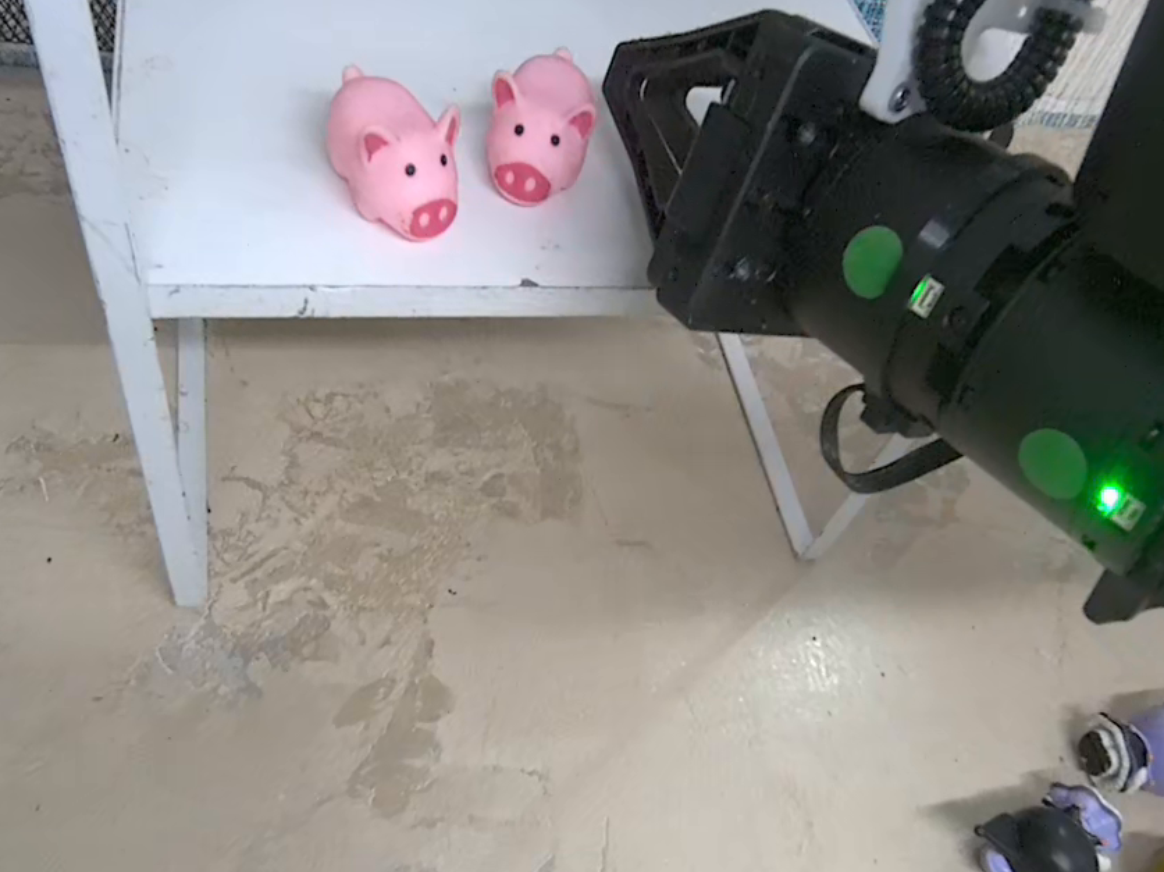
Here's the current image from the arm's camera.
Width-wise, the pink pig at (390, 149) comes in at 3.9 centimeters.
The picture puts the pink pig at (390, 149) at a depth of 26.1 centimeters.
